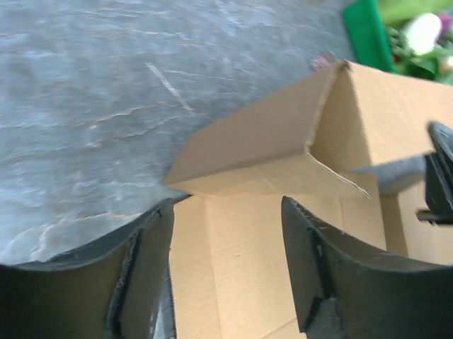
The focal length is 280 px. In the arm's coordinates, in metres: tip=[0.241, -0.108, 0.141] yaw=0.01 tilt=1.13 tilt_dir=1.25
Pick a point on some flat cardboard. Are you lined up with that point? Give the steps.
Flat cardboard: at (233, 268)
Where the gripper would land if lowered vertically: (145, 209)
Error right in the image: about 0.103 m
Error up in the image: about -0.065 m
Image right, in the arm's axes = (cos(yaw), sin(yaw)) = (cos(0.01), sin(0.01)) = (1.000, 0.010)
Image up, in the arm's axes = (-sin(yaw), cos(yaw)) = (-0.010, 1.000)
Move = error right * image right + error up * image up = 0.103 * (1.000, 0.010) + (-0.065) * (-0.010, 1.000) = (0.104, -0.064) m
New position = tip + move = (0.241, -0.108) + (0.104, -0.064) = (0.345, -0.172) m
Length of the move = sqrt(0.104^2 + (-0.064)^2) = 0.122 m
Lined up (within 0.02 m)? 0.122 >= 0.02, so no
